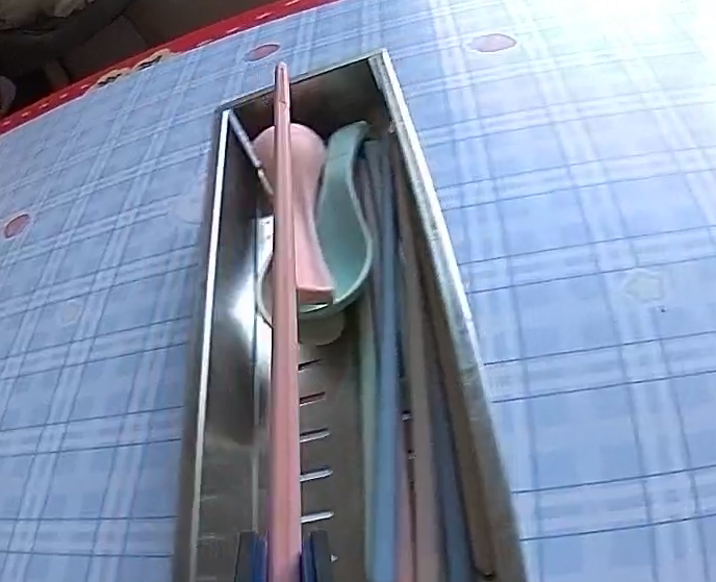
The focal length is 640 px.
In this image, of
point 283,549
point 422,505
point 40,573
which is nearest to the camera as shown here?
point 283,549

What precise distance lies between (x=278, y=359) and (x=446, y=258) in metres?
0.085

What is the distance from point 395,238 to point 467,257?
0.101ft

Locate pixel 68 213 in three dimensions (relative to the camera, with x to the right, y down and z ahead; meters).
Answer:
(-0.196, -0.058, 0.406)

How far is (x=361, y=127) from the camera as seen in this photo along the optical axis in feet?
1.071

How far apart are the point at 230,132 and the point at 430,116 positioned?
107mm

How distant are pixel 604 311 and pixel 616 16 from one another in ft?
0.783

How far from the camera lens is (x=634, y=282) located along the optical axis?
231 millimetres

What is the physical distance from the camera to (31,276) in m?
0.372

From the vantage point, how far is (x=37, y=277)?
0.367 m

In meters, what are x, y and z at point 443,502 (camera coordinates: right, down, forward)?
(0.028, 0.064, 0.189)

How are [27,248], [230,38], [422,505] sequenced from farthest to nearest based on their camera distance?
[230,38] → [27,248] → [422,505]

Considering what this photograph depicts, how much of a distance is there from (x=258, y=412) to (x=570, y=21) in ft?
1.020

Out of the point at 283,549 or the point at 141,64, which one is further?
the point at 141,64

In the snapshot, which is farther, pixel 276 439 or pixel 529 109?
pixel 529 109

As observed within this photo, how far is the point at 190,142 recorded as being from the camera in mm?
409

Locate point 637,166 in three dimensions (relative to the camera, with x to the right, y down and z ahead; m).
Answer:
(0.128, -0.060, 0.270)

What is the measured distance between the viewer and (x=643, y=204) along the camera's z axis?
255 mm

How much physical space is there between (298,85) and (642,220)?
18.7 centimetres

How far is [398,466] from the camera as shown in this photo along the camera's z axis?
20.0 cm

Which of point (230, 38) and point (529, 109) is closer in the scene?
point (529, 109)

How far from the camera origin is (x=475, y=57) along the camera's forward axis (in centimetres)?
36.8

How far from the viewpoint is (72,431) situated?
27.2 cm
